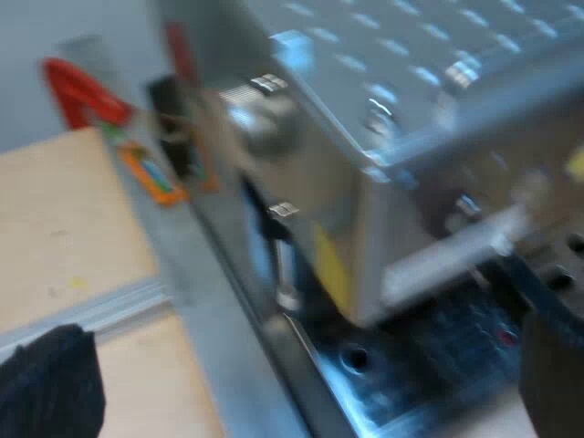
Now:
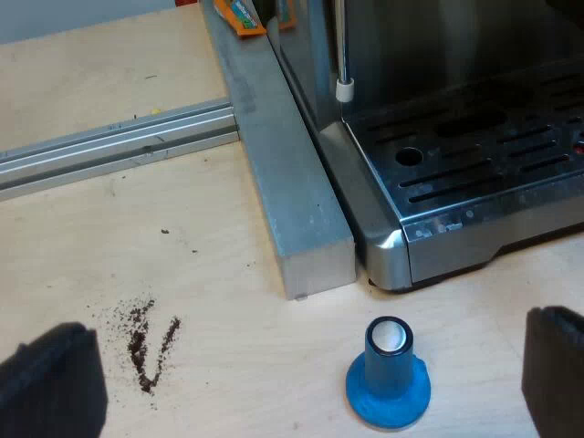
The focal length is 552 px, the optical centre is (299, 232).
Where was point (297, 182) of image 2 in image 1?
[253, 400]
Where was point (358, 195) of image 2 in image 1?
[316, 414]
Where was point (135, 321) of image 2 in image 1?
out of view
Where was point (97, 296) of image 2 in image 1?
out of view
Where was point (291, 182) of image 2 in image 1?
[246, 400]
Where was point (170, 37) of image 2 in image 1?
[75, 177]
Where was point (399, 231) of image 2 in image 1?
out of view
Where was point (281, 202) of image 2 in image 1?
[240, 428]
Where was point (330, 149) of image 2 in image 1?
[280, 353]
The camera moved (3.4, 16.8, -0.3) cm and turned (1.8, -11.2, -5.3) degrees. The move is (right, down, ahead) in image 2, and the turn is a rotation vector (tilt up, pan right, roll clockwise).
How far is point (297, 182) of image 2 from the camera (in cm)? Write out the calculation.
Same point in image 1: (253, 400)
Lens distortion: small
Without the rotation = (253, 400) rotated by (-1.8, 11.2, 5.3) degrees = (345, 419)
Parallax in y = 419 - 182 = 237 px
Pixels from centre = 419 - 232 = 187 px
Depth = (focal length * move down - pixels from centre * move ahead) / parallax = (552 * 16.8 - 187 * (-0.3)) / 237 = (9273.6 - (-56.1)) / 237 = 9329.7 / 237 = 39.4 cm
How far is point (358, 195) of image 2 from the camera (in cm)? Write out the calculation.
Same point in image 1: (316, 414)
Lens distortion: small
Without the rotation = (316, 414) rotated by (-1.8, 11.2, 5.3) degrees = (408, 444)
Parallax in y = 444 - 195 = 249 px
Pixels from centre = 444 - 232 = 212 px
Depth = (focal length * move down - pixels from centre * move ahead) / parallax = (552 * 16.8 - 212 * (-0.3)) / 249 = (9273.6 - (-63.6)) / 249 = 9337.2 / 249 = 37.5 cm
